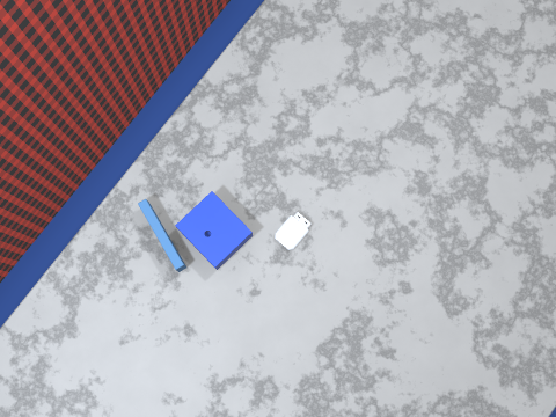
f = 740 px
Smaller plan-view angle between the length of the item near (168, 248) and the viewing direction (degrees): 35
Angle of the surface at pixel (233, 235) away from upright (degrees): 90
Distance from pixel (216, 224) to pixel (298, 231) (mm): 116
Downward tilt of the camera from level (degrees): 80
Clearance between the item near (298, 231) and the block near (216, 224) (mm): 30
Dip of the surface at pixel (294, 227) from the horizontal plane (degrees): 1
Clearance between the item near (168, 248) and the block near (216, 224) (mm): 16
